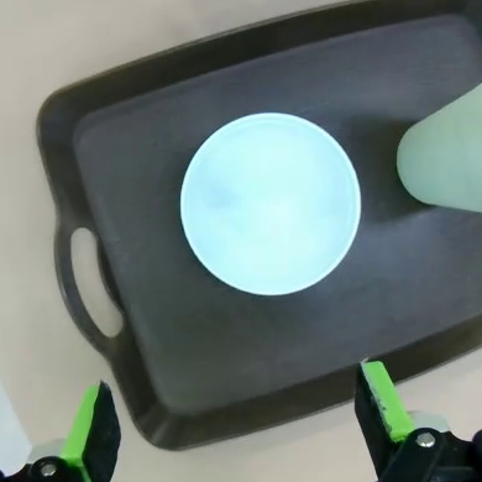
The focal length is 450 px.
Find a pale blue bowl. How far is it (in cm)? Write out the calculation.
Pixel: (272, 195)
Edges: (270, 114), (270, 294)
Span in pixels = 294 − 114 = 180 px
Actual span ≈ 12.2 cm
Depth = focal length × actual span / span in pixels = 450 × 12.2 / 180 = 30.5 cm
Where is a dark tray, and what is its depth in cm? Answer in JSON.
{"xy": [214, 362], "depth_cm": 34.2}
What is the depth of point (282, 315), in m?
0.344
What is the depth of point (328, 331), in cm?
34.7
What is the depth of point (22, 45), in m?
0.324
